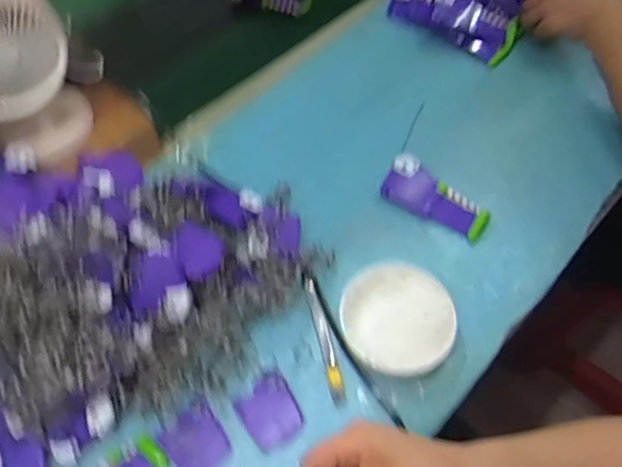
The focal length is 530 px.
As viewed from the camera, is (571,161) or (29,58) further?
(571,161)

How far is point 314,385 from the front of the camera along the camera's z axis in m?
0.486

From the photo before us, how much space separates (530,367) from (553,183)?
662mm

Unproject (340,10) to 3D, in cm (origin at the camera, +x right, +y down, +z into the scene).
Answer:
(4.6, -34.4, 81.7)

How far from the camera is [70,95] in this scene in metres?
0.566

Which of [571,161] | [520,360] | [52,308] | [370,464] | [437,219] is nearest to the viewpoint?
[370,464]

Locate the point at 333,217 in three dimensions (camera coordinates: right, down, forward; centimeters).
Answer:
(2.5, -1.8, 57.0)

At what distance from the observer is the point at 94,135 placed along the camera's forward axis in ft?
1.867

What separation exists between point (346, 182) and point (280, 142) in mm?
96

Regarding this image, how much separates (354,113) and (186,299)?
0.323m

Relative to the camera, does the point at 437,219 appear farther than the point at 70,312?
Yes

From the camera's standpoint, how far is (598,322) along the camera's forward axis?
1042 mm

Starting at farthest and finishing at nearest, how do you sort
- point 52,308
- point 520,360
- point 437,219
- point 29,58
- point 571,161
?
point 520,360 > point 571,161 > point 437,219 > point 29,58 > point 52,308

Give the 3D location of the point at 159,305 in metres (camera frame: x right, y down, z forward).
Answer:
(-0.134, 0.064, 0.468)

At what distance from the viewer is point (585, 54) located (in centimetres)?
65.6

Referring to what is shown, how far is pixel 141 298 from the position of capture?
0.470 m

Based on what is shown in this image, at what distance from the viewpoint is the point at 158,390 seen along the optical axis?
0.460m

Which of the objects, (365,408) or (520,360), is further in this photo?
(520,360)

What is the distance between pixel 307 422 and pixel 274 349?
2.90 inches

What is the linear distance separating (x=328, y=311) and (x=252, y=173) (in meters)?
0.192

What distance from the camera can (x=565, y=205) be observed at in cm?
60.9

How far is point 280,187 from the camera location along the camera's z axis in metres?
0.589

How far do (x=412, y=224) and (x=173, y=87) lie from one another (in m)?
0.662
